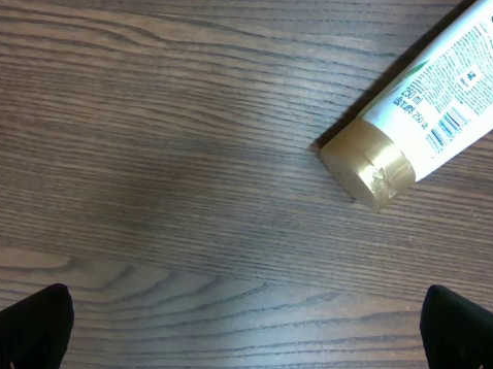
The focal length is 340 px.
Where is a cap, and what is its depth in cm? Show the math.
Pixel: (365, 160)
Edges: (340, 133), (396, 195)
Span in the image = √((396 − 340)² + (195 − 133)²) = 84 px
Actual span ≈ 4.5 cm
Depth = focal length × actual span ÷ span in the image = 340 × 4.5 ÷ 84 = 18.2 cm
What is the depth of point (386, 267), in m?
0.228
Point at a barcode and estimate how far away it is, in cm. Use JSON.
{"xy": [445, 132], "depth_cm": 17.0}
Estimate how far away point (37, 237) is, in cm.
23.1
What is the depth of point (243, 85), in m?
0.211
